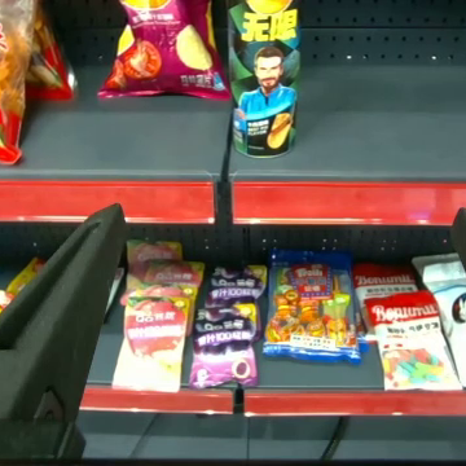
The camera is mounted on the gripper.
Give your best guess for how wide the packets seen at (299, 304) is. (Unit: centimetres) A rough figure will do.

15 centimetres

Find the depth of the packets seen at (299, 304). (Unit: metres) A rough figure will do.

0.76 metres

